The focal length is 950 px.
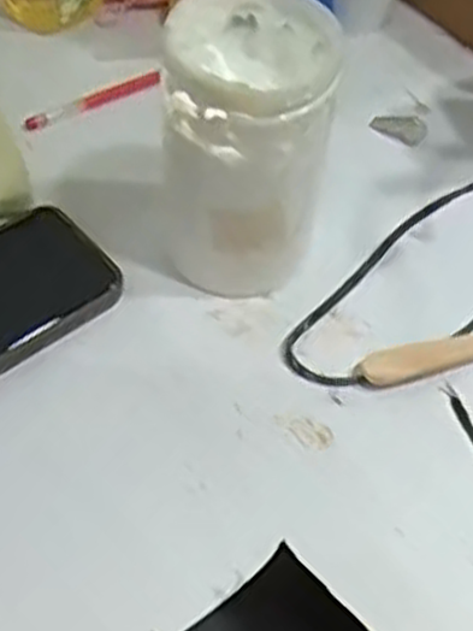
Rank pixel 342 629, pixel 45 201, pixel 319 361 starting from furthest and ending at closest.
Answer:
pixel 45 201
pixel 319 361
pixel 342 629

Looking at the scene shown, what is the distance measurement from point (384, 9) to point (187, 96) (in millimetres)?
287

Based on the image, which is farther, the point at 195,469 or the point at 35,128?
the point at 35,128

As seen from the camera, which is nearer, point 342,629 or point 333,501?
point 342,629

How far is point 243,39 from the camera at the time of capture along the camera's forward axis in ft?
1.60

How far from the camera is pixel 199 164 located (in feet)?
1.52

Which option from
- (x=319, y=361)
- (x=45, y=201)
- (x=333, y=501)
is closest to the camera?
(x=333, y=501)

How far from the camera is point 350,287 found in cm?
52.5

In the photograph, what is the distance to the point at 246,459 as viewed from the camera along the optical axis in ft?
1.49

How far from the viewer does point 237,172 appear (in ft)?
1.49

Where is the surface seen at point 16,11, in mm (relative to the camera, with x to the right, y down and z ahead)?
(-153, -210, 664)

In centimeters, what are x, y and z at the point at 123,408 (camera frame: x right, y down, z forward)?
(-5.7, 4.7, 47.3)

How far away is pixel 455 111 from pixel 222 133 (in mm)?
245

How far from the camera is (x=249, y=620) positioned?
40.1cm

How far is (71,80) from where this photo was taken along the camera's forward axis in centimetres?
61.6

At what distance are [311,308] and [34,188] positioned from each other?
0.17 meters

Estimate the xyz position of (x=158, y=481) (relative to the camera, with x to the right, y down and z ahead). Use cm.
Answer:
(-3.8, 8.0, 45.5)

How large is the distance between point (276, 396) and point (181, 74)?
6.42 inches

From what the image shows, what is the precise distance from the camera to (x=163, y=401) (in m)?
0.47

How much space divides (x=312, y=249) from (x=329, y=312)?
4.1 centimetres

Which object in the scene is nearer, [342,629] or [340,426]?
[342,629]

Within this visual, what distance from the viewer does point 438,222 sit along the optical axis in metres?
0.55

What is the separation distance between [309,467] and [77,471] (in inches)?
4.47
